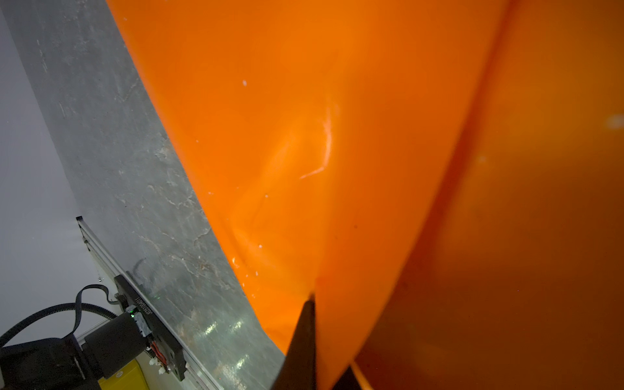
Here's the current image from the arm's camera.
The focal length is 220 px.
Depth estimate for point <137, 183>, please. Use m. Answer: 0.20 m
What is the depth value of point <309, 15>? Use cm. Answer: 5 cm
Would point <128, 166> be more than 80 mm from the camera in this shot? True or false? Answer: true
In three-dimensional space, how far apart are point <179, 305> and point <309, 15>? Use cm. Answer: 28 cm
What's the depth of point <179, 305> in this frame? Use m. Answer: 0.23 m
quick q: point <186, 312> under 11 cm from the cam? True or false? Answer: false
